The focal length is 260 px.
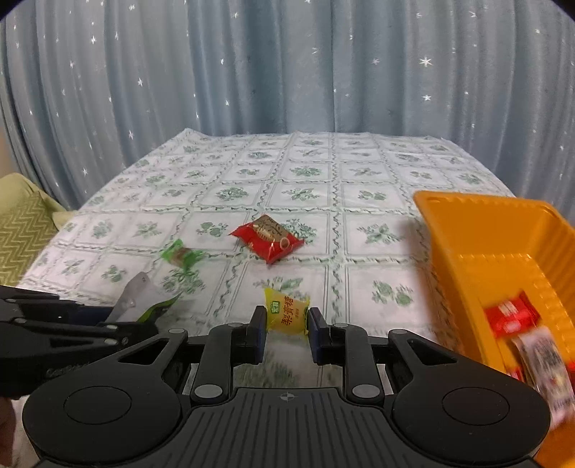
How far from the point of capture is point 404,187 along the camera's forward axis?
0.374 m

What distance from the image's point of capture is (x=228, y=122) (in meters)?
0.714

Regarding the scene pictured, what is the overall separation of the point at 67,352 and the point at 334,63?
73.4 cm

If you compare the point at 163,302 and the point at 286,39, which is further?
the point at 286,39

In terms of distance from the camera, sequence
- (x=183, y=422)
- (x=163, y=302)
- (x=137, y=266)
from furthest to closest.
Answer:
(x=137, y=266) > (x=163, y=302) > (x=183, y=422)

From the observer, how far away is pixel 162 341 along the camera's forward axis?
0.265 ft

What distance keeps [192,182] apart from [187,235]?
0.545ft

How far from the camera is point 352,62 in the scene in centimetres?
54.9

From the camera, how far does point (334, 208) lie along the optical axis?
33.9 cm

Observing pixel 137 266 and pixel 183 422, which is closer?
pixel 183 422

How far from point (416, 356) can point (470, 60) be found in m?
0.864

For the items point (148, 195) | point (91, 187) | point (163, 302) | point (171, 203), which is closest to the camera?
point (163, 302)

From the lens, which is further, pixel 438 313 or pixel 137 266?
pixel 137 266

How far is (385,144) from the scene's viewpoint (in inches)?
21.51

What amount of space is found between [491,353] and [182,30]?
88.2 cm

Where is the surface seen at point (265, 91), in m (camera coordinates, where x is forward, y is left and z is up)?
(0.684, 0.063, 0.455)

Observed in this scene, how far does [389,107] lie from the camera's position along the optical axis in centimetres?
64.0

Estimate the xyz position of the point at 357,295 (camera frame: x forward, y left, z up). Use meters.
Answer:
(0.230, -0.062, -0.040)

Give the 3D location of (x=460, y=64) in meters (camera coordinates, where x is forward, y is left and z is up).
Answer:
(0.492, -0.479, 0.509)

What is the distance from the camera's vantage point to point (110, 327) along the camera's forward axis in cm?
13.7

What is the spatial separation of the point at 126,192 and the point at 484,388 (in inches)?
21.81

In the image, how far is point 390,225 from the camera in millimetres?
303

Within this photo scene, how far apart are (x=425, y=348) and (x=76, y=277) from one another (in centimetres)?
37.7
